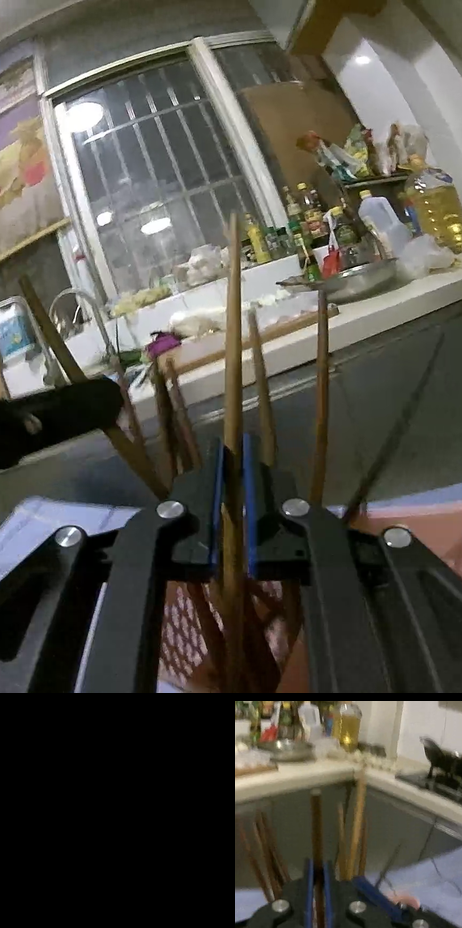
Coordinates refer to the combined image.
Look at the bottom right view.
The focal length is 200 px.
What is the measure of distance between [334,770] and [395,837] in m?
0.34

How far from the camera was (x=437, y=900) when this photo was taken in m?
0.38

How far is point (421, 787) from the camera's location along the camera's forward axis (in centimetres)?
72.7

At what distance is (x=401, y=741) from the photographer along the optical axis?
118.9 centimetres

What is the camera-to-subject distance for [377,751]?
1.09m

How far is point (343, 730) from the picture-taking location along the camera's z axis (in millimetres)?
956

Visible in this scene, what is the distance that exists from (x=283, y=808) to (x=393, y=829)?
16.41 inches

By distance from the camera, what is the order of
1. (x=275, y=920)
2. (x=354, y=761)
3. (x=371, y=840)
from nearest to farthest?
1. (x=275, y=920)
2. (x=371, y=840)
3. (x=354, y=761)

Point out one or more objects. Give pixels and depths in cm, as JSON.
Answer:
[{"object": "white counter", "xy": [235, 783], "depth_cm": 47.4}, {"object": "black wok", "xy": [450, 763], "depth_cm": 71.8}, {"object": "metal bowl", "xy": [286, 748], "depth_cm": 74.4}]

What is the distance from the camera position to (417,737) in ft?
3.67

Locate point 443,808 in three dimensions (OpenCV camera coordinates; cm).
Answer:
(31.8, -2.2, 62.4)

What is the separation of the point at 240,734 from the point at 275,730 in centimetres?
18.1

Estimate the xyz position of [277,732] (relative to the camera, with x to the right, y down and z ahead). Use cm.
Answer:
(-33.5, -40.6, 89.4)

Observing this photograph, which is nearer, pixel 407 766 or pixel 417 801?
pixel 417 801

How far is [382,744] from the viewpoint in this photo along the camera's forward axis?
116.9 cm

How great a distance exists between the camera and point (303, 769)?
0.69m

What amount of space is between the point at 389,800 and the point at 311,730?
1.673 feet

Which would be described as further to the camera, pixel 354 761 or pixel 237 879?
pixel 354 761
